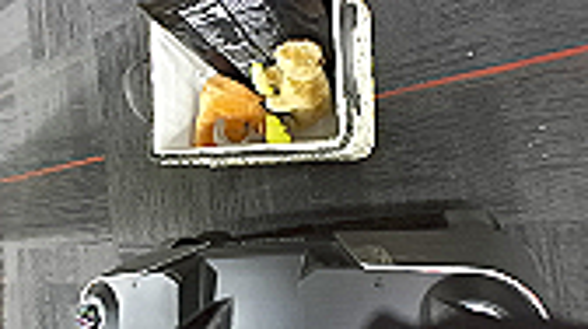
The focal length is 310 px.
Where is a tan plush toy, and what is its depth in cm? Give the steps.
Position in the image: (292, 82)
Edges: (268, 101), (319, 71)
Size in pixels = √((319 − 268)² + (101 − 71)²) = 59 px
Physical size ≈ 9.8 cm
Depth = focal length × physical size ÷ size in pixels = 310 × 9.8 ÷ 59 = 51.5 cm
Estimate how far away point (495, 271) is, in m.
0.28
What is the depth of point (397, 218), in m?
0.56
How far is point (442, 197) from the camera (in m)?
0.53
